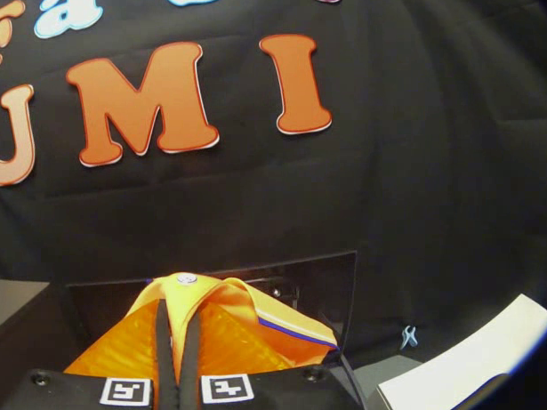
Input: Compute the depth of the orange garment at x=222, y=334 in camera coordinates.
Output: 10.7 cm
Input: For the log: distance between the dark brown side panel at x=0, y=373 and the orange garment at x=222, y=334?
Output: 34.4 cm
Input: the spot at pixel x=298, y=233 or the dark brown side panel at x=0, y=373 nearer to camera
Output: the dark brown side panel at x=0, y=373
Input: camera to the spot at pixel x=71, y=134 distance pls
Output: 62.0 cm
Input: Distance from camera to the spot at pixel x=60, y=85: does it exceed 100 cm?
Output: no
